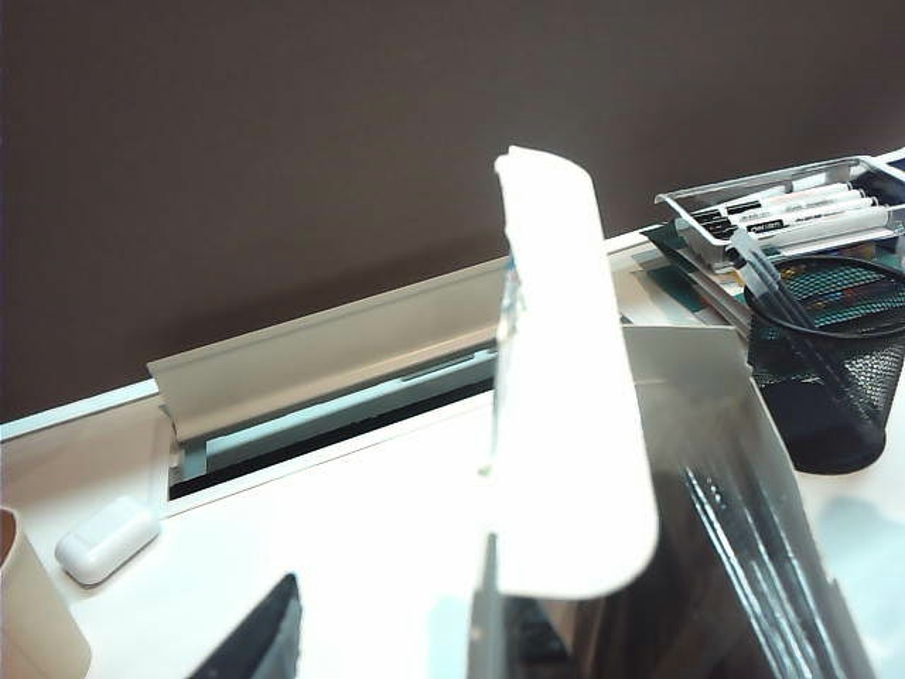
Question: how far to the paper cup near <45, 647> from the fingertips
Answer: about 315 millimeters

